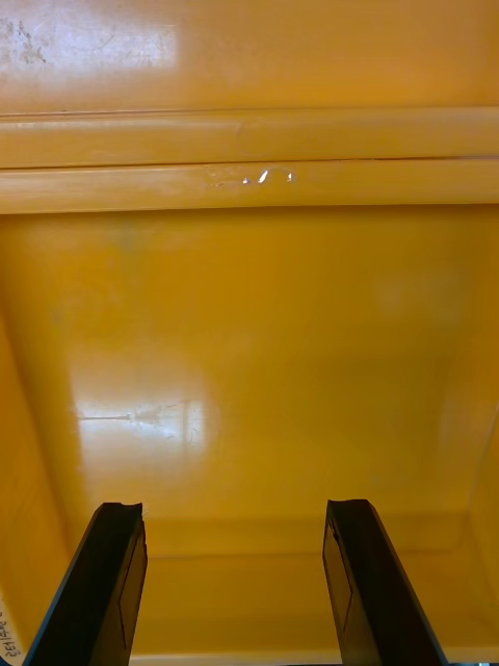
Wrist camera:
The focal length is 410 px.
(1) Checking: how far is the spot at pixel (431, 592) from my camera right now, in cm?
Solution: 29.1
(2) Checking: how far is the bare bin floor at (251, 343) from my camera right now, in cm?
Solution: 23.9
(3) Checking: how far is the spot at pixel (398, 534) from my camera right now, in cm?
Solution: 30.5
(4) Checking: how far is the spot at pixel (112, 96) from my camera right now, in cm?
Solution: 18.8
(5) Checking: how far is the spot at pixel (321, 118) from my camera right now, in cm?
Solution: 13.5
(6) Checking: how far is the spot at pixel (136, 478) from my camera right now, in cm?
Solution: 28.2
